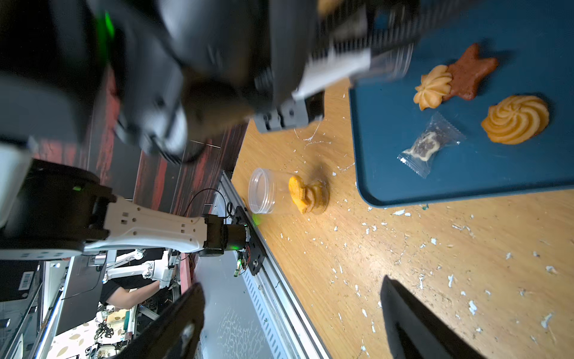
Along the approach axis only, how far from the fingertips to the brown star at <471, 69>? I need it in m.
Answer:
It's 0.167m.
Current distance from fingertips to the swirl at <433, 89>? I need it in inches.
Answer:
The swirl at <433, 89> is 10.1in away.
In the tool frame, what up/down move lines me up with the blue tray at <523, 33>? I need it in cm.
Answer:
Go 11.8cm up.
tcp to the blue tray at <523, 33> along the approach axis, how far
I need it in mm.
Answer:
163mm in the pointing direction.
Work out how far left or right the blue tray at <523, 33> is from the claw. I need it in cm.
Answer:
Looks like 21.6cm to the right.
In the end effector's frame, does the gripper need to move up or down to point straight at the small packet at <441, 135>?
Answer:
Move up.
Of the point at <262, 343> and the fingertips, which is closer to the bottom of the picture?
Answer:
The point at <262, 343> is nearer the bottom of the picture than the fingertips.
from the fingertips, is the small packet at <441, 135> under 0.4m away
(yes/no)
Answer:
yes
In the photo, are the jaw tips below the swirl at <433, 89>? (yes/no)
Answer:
Yes.
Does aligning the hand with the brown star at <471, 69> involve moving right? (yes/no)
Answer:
yes
